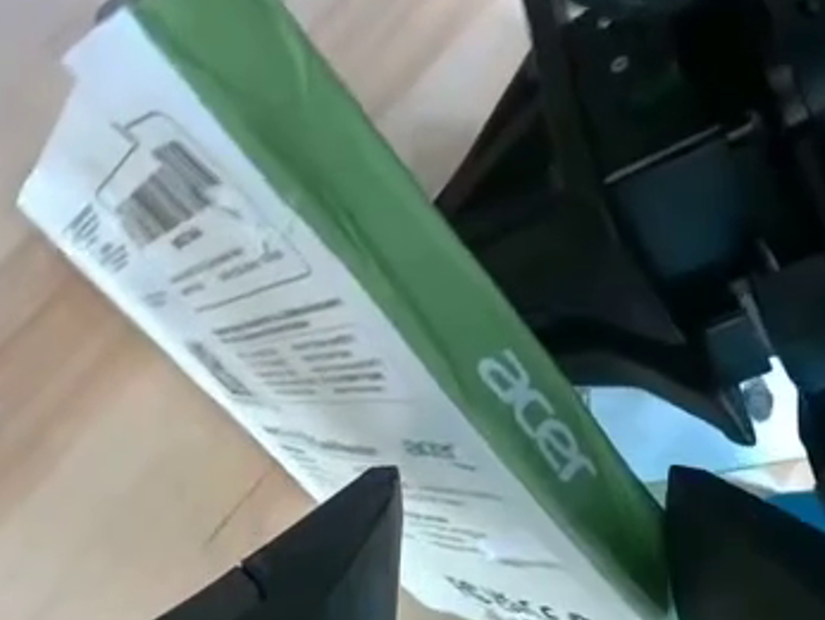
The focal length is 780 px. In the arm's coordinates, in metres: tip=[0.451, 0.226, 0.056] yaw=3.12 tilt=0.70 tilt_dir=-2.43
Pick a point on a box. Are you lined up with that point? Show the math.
Box: pixel (225, 196)
Going straight down, the gripper lands at: (549, 511)
Offset right in the picture ≈ -0.047 m
Offset up in the picture ≈ 0.036 m
Picture right, in the arm's axes = (cos(yaw), sin(yaw)) = (cos(3.12), sin(3.12)) = (-1.000, 0.022)
Picture up, in the arm's axes = (-sin(yaw), cos(yaw)) = (-0.022, -1.000)
Move = offset right × picture right + offset up × picture up = -0.047 × (-1.000, 0.022) + 0.036 × (-0.022, -1.000) = (0.046, -0.037) m
New position = tip + move = (0.451, 0.226) + (0.046, -0.037) = (0.497, 0.189) m
Length of the move = √(0.046² + (-0.037)²) = 0.059 m
Lined up (within 0.02 m)? 0.059 ≥ 0.02, so no
